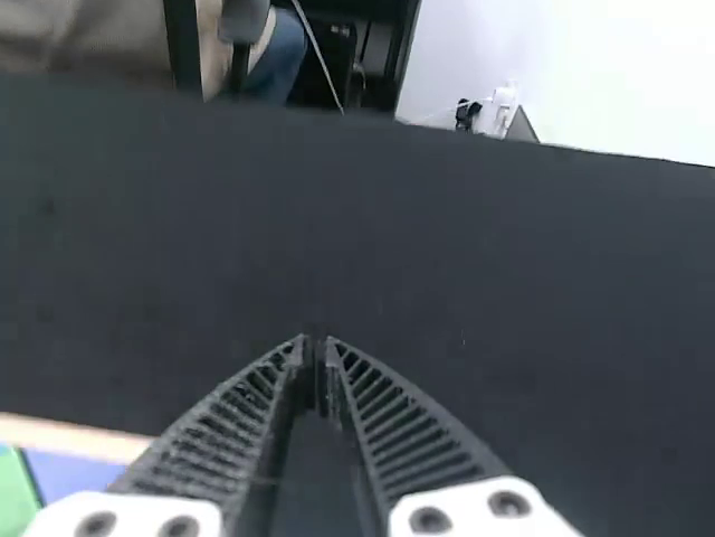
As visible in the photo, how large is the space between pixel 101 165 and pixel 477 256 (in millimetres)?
241

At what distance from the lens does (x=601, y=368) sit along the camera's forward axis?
26.3 centimetres

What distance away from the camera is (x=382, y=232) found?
12.24 inches

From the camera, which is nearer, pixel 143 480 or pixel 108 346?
pixel 143 480

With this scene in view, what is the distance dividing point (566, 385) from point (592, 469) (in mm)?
41

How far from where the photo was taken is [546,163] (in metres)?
0.388

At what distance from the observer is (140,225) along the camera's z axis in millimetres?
288

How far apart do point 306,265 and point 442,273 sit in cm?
7.9

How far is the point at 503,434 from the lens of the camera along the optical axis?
0.229 m

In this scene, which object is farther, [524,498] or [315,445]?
[315,445]

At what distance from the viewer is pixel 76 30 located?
0.743 meters

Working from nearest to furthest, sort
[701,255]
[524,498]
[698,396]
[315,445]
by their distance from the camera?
[524,498], [315,445], [698,396], [701,255]

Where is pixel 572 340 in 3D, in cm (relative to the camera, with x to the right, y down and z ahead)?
(11.9, 4.3, 27.3)

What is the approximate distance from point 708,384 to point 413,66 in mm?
1230

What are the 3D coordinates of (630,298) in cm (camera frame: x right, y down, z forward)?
(16.5, 2.2, 30.1)

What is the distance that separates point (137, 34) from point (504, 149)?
0.621 meters

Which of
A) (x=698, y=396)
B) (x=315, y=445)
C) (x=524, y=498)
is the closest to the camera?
(x=524, y=498)

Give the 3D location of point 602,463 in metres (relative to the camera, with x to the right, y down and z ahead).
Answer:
(0.112, 0.090, 0.227)

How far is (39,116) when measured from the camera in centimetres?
34.8

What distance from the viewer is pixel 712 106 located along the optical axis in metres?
1.106

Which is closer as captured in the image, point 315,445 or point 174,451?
point 174,451

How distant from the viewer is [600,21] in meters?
1.127

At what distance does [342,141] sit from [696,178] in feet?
0.927
